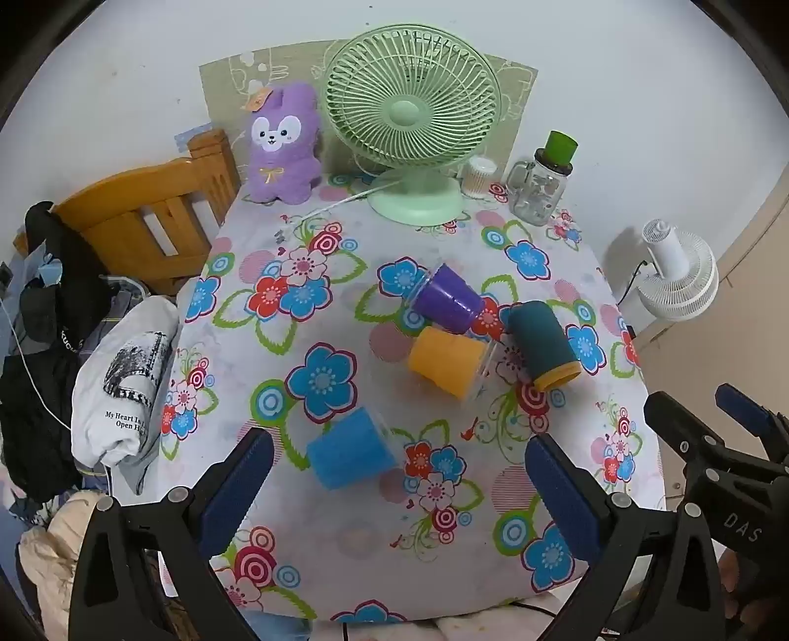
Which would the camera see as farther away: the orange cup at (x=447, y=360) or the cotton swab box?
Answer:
The cotton swab box
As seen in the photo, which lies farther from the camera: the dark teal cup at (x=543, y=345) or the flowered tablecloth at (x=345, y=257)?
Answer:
The flowered tablecloth
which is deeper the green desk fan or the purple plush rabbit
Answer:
The purple plush rabbit
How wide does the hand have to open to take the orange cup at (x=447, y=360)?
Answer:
Around 75 mm
